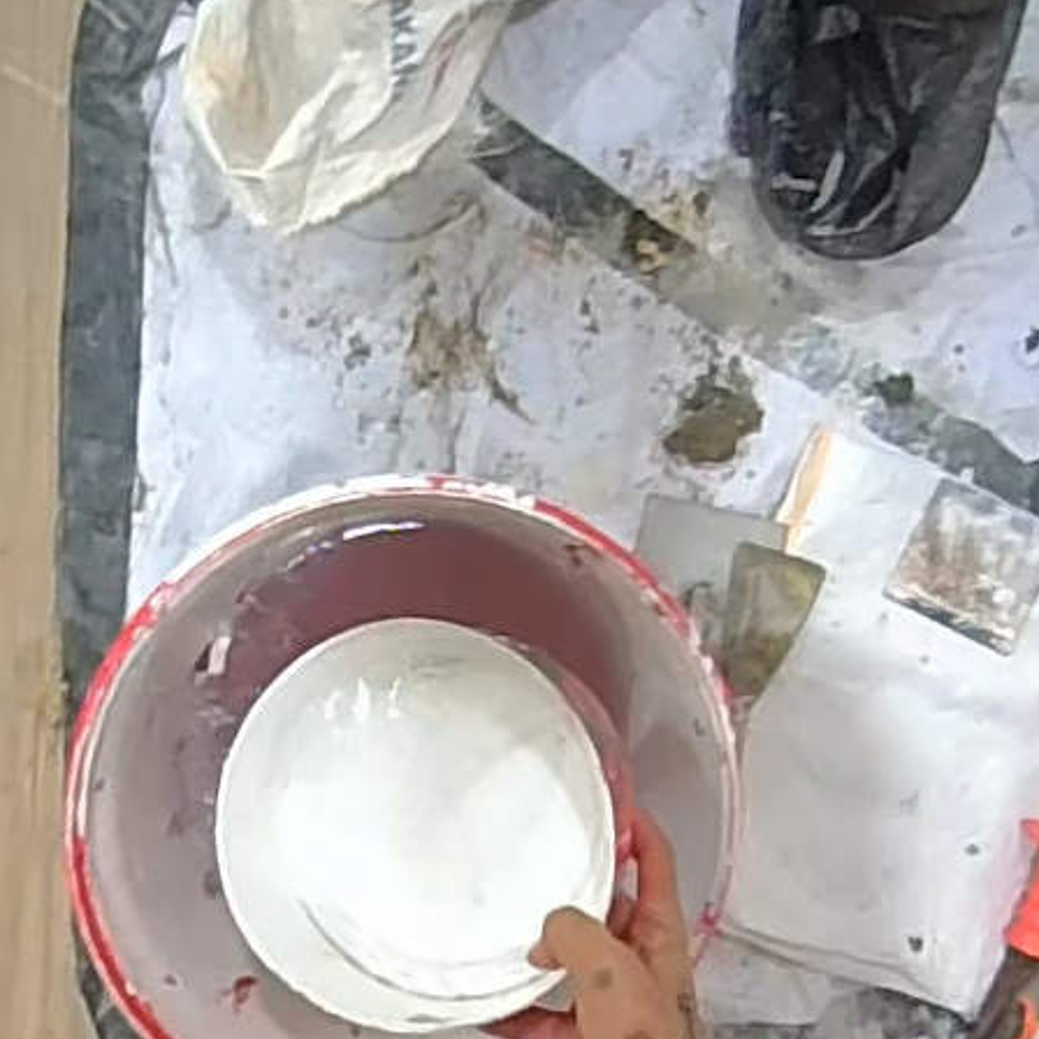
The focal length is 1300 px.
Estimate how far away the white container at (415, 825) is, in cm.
59.6
